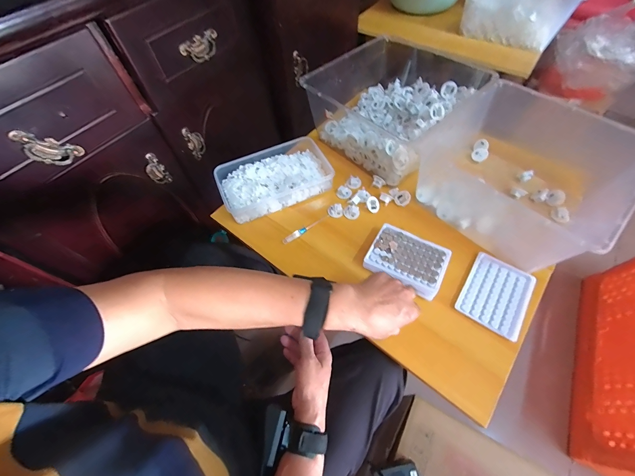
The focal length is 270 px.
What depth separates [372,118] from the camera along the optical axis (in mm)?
657

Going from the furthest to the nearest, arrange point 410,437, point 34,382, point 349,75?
point 349,75, point 410,437, point 34,382

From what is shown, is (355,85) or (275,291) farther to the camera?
(355,85)

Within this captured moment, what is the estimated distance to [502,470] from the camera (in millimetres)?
486

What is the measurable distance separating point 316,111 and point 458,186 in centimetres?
36.1

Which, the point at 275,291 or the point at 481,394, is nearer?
the point at 275,291

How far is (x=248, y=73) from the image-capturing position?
71.9 cm

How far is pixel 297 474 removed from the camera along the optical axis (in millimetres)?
354

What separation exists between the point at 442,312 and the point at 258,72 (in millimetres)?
734

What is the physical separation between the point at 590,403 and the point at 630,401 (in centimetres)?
10.6

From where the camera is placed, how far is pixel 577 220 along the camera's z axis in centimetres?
51.7

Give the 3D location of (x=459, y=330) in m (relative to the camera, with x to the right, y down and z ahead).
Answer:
(0.250, 0.163, 0.483)

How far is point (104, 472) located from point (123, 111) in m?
0.543

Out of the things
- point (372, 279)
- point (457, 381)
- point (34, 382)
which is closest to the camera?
point (34, 382)

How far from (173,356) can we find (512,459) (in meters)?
0.642

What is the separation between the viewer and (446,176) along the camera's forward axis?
0.592 m

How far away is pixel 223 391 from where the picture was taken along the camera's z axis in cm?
52.6

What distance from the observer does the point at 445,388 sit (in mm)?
432

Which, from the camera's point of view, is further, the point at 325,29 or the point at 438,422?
the point at 325,29

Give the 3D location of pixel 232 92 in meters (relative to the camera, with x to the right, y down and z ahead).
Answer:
(-0.230, -0.393, 0.738)

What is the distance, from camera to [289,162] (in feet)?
2.050

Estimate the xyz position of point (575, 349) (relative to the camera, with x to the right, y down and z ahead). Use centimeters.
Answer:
(78.1, 33.6, 82.9)

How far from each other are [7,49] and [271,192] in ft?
1.375
